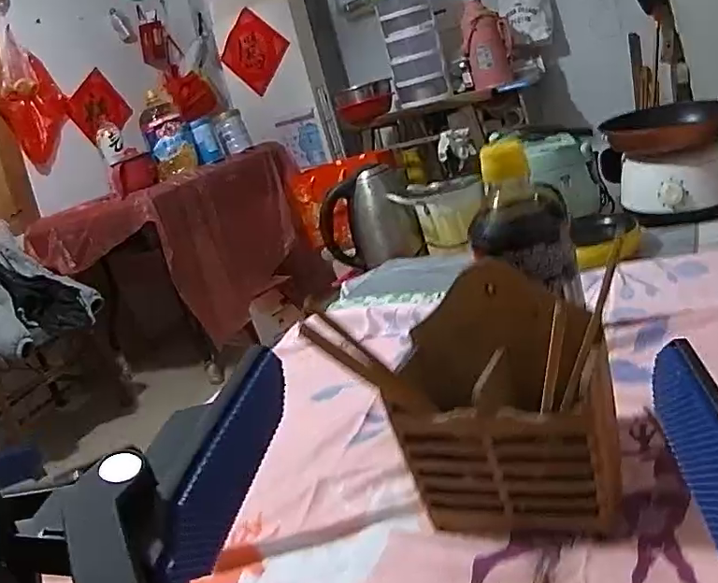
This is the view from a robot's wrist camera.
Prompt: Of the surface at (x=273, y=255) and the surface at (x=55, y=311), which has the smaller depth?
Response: The surface at (x=55, y=311) is in front.

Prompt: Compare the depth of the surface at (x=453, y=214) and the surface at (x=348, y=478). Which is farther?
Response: That would be the surface at (x=453, y=214).

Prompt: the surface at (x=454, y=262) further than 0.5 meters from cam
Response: yes

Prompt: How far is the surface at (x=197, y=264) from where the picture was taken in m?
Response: The depth is 1.97 meters.

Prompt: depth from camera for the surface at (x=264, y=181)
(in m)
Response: 2.32 meters, roughly.

